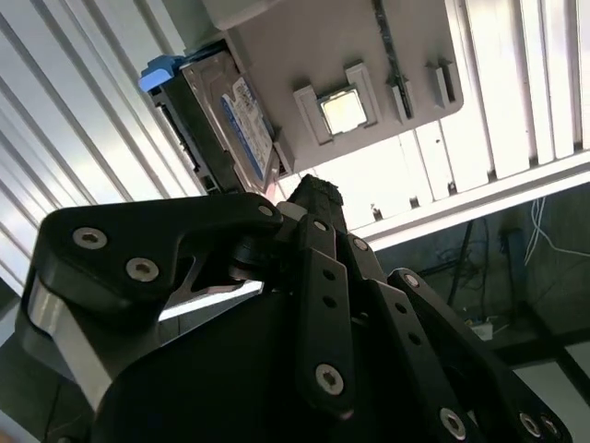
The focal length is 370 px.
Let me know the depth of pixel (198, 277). 10.7 cm
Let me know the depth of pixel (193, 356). 6.7 cm
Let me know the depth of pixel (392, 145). 35.4 cm
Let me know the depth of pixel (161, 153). 36.5 cm
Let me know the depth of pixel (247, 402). 6.3 cm
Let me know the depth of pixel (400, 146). 35.5 cm
